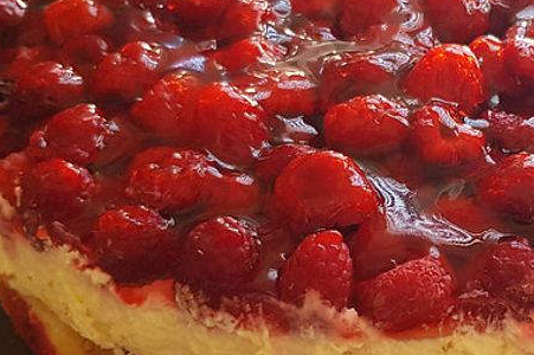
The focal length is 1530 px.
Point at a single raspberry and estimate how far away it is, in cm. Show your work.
Location: (323, 193)
Endpoints: (274, 192), (377, 194)
Span in pixels = sqrt((377 - 274)**2 + (194 - 192)**2) = 103 px
Real span ~ 2.8 cm
Distance from the camera = focal length * real span / span in pixels = 1530 * 2.8 / 103 = 41.6 cm
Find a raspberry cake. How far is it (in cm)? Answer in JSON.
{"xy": [377, 155], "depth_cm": 44.5}
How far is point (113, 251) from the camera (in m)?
0.420
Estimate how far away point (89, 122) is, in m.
0.451
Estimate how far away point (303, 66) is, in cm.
48.0
